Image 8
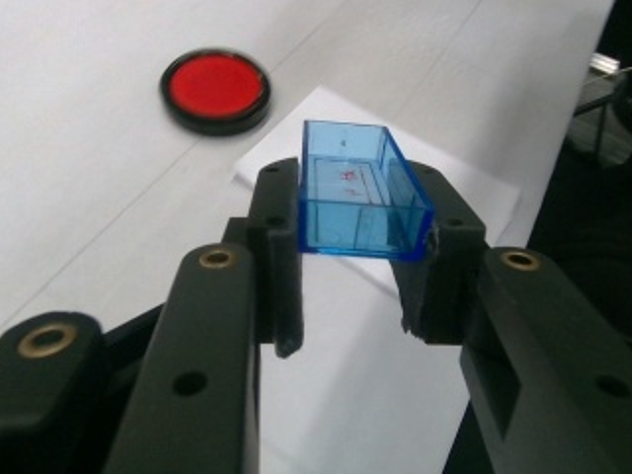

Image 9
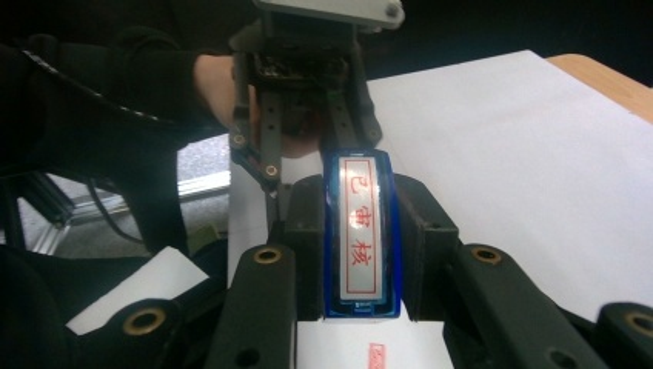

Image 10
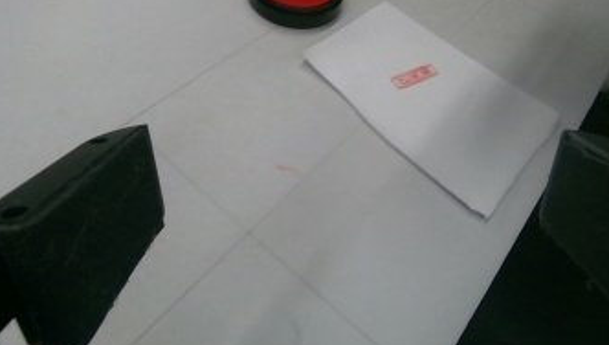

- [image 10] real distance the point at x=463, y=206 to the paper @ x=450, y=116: 2.5 inches
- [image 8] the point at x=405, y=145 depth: 11.0 inches
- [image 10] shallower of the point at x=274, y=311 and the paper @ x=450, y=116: The point at x=274, y=311
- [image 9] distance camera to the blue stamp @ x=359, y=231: 3.3 inches
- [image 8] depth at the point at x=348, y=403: 7.7 inches
